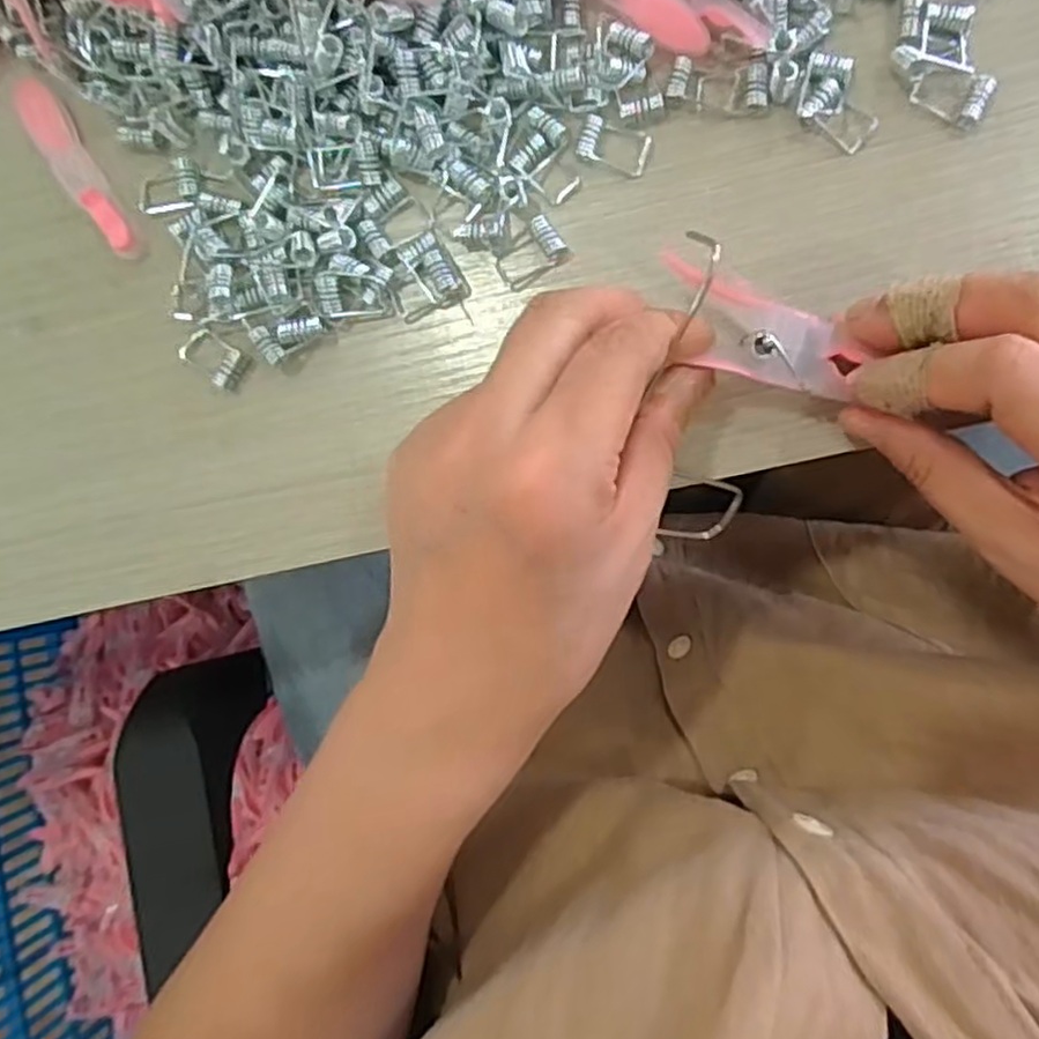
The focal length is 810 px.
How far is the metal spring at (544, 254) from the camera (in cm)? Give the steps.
Opposite edges: (499, 275), (559, 232)
True size ≈ 2.4 cm
Size in pixels = √((559 − 499)² + (275 − 232)²) = 74 px
Distance = focal length × true size / size in pixels = 810 × 2.4 / 74 = 26.3 cm
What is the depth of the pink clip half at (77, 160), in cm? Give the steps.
Opposite edges: (22, 78), (125, 258)
True size ≈ 7.4 cm
Size in pixels = √((125 − 22)² + (258 − 78)²) = 207 px
Distance = focal length × true size / size in pixels = 810 × 7.4 / 207 = 29.0 cm
